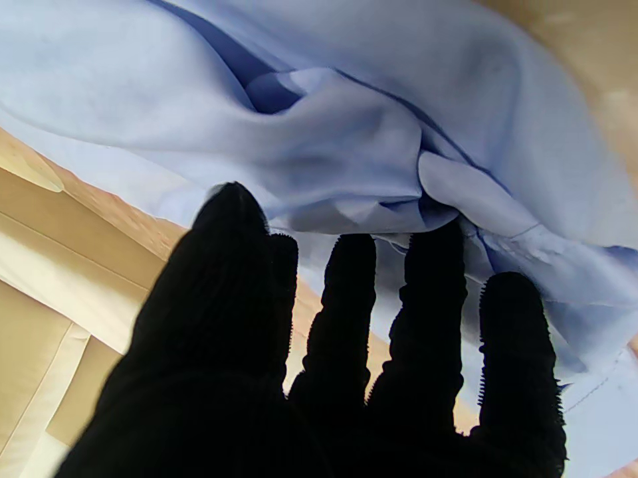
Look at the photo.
### Please compute the straight-line distance between the surface at 86,241 and the surface at 555,103.
A: 59.3 cm
B: 40.9 cm
C: 19.5 cm
D: 28.3 cm
A

### Distance of the surface at 18,445 from the lens?
A: 158.9 cm
B: 100.3 cm
C: 40.0 cm
D: 63.3 cm
C

### i need the depth for the surface at 49,366
A: 31.6 cm
B: 44.8 cm
B

### Where along the depth axis is the surface at 563,62, counting from the camera?
A: 2.4 cm
B: 8.6 cm
C: 4.6 cm
B

